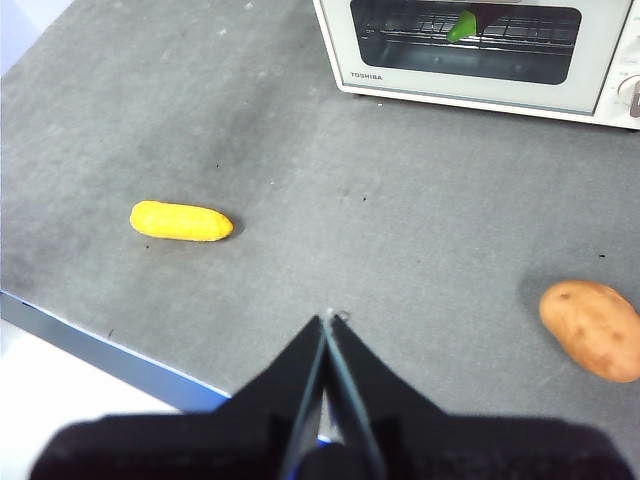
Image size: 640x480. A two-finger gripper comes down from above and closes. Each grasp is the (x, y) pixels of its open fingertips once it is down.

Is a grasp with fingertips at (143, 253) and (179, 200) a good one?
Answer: Yes

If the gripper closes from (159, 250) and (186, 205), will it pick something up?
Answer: Yes

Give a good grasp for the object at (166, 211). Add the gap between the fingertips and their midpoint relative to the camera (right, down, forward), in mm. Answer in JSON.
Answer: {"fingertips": [[166, 253], [204, 205]], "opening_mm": 75, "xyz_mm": [-176, -12, 557]}

